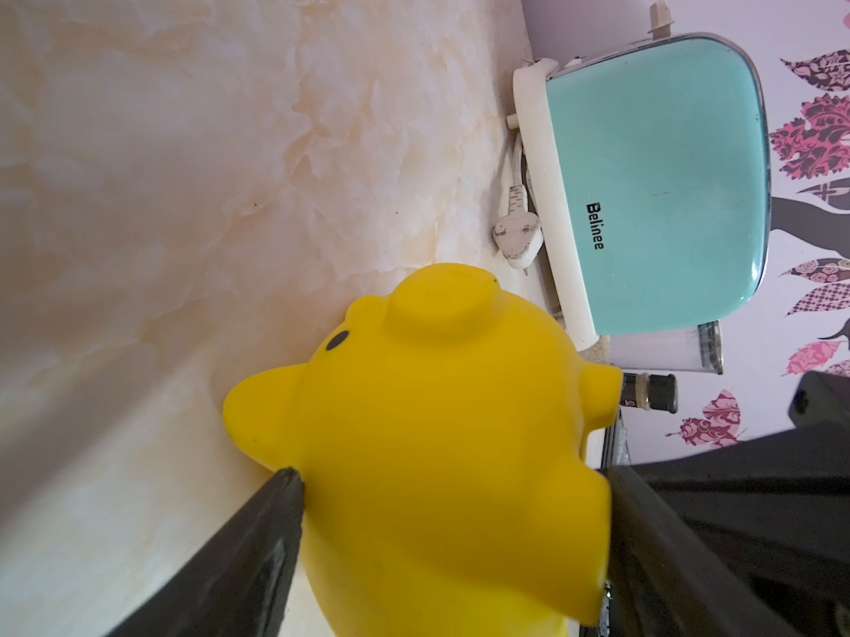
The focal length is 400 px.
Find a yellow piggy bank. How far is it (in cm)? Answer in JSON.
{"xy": [433, 419], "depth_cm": 9.4}
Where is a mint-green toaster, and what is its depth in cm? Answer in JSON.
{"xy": [642, 126], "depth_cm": 33.6}
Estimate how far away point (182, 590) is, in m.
0.061
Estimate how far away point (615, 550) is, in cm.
8.8
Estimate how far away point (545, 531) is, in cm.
8.5
